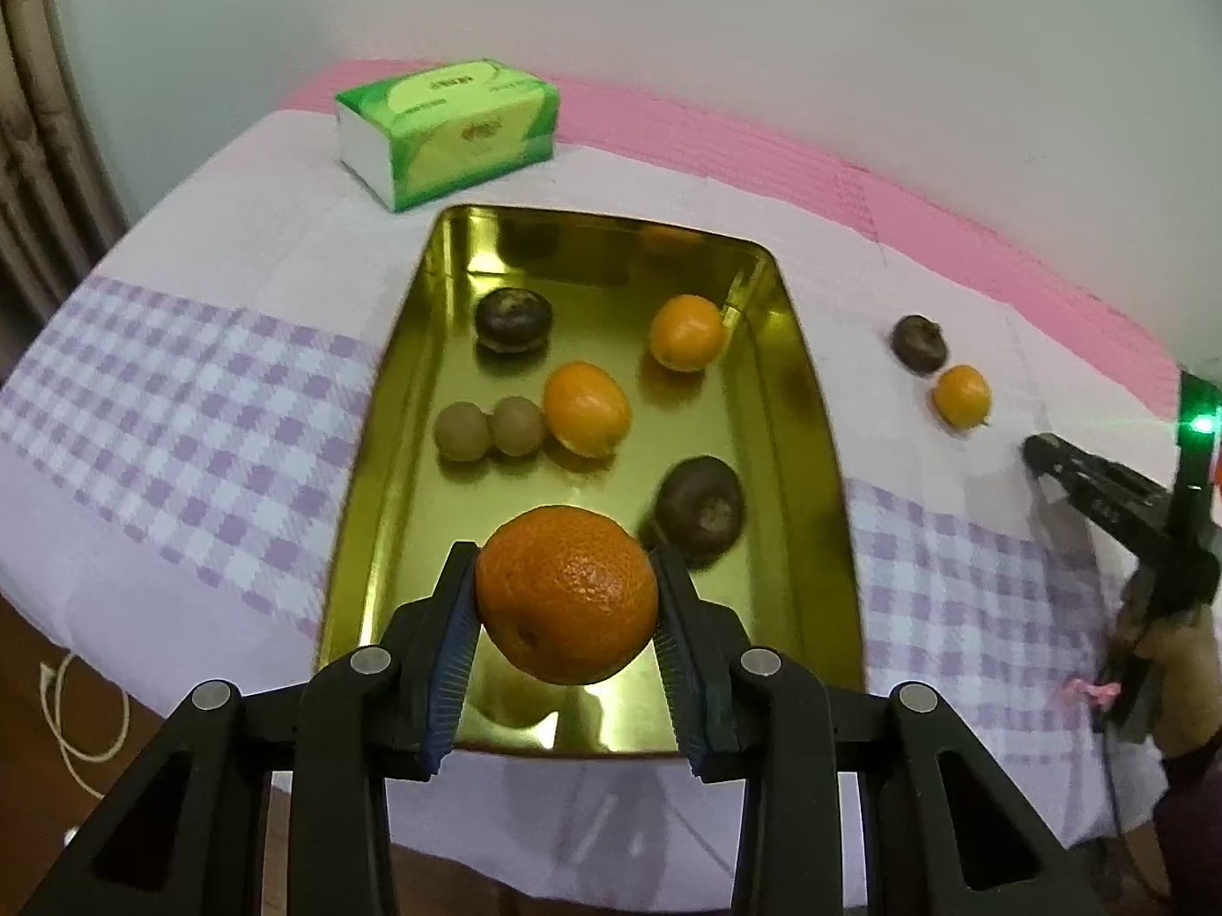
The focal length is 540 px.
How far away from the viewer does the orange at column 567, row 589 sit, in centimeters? 9.5 centimeters
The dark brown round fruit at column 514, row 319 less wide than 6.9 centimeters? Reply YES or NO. YES
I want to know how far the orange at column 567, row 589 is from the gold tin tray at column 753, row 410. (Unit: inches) 7.7 inches
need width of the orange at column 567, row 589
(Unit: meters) 0.035 meters
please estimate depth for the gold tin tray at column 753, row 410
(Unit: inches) 10.4 inches
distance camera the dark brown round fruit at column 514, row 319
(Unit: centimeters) 25.1 centimeters
